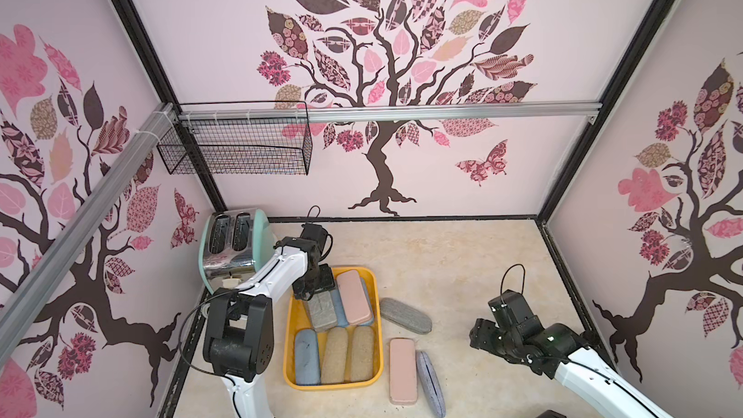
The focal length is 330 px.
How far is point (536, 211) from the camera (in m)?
1.271
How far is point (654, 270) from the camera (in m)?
0.800
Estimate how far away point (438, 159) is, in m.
1.106
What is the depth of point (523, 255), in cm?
114.2
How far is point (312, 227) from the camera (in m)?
0.804
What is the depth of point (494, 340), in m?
0.708
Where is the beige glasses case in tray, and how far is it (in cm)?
(361, 354), 86.8 cm
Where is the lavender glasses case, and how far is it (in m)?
(428, 376), 0.812 m
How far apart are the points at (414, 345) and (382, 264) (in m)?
0.300
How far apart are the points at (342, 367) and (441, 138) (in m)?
0.741
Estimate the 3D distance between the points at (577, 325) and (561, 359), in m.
0.538
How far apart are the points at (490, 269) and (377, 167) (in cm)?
50.9
